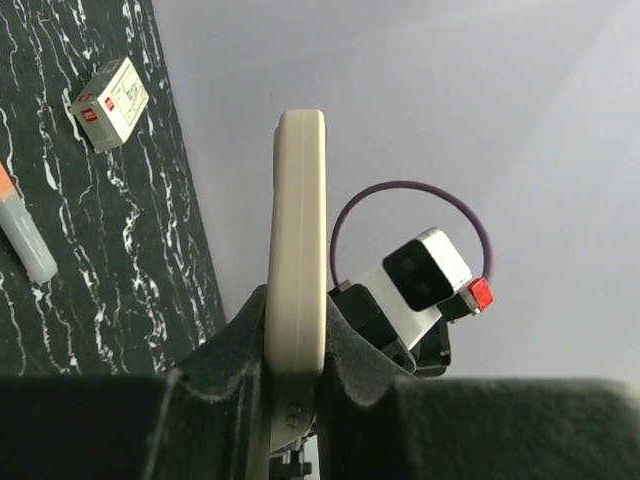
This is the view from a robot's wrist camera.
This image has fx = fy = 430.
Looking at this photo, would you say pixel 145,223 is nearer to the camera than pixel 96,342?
no
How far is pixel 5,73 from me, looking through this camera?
34.5 centimeters
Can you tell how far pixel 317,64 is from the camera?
71.7 centimeters
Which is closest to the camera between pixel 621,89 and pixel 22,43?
pixel 22,43
